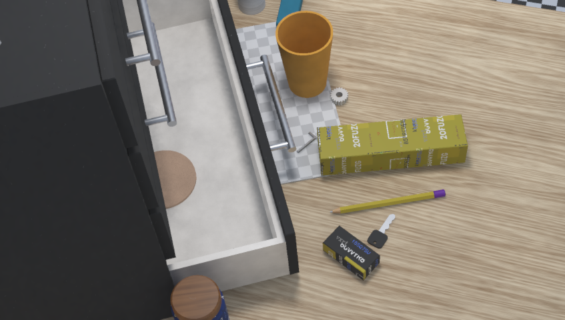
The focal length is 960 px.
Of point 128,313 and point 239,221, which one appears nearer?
point 128,313

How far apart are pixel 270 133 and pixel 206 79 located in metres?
0.127

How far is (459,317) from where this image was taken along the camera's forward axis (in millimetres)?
1138

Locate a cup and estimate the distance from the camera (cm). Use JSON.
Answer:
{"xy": [305, 39], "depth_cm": 130.6}

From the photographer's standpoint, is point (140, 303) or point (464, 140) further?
point (464, 140)

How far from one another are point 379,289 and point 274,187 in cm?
18.3

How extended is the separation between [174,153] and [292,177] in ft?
0.525

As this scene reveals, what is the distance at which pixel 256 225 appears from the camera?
1.211 metres

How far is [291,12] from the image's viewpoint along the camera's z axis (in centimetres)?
138.8

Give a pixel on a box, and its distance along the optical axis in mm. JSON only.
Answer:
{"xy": [351, 253], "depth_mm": 1169}

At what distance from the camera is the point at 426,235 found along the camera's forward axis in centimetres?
120.0

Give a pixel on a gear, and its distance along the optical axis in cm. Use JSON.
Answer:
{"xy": [339, 99], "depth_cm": 130.9}

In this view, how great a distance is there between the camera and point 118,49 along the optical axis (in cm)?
93.0

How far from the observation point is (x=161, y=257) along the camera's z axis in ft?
3.397

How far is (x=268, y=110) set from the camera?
51.84 inches

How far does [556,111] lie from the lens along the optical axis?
129.0 cm

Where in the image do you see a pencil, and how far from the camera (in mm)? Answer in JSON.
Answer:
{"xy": [390, 201], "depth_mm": 1219}

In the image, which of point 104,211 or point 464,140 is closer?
point 104,211

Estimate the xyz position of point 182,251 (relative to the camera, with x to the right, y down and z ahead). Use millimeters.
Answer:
(-124, 114, 1197)

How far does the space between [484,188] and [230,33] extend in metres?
0.386

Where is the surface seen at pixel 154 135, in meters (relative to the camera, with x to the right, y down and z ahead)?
(-0.173, -0.034, 1.297)
